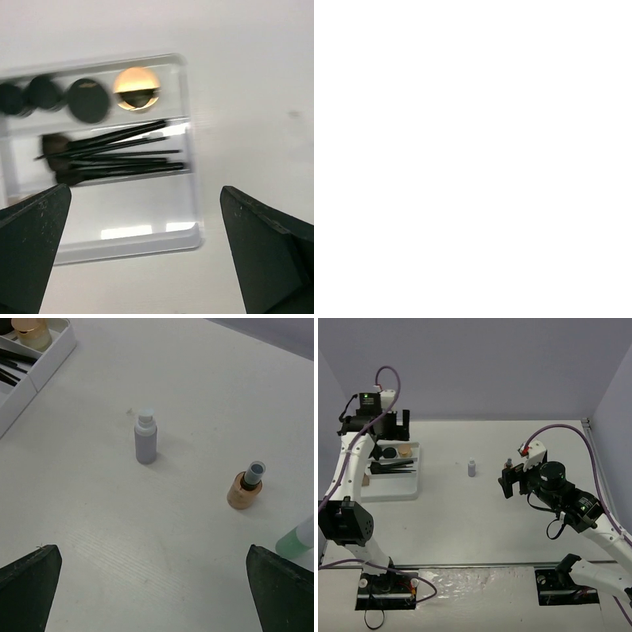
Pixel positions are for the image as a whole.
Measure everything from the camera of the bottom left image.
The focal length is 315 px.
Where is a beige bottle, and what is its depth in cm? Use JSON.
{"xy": [245, 487], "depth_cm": 39.9}
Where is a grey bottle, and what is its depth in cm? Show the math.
Location: (145, 437)
Edge pixels: (134, 437), (157, 437)
Span in pixels = 157 - 134 = 23 px
Physical span ~ 3.0 cm
Depth = focal length * physical span / span in pixels = 315 * 3.0 / 23 = 41.1 cm
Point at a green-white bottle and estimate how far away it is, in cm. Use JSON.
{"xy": [309, 533], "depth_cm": 33.8}
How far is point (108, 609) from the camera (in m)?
0.404
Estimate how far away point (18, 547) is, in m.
0.435
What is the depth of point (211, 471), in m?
0.472
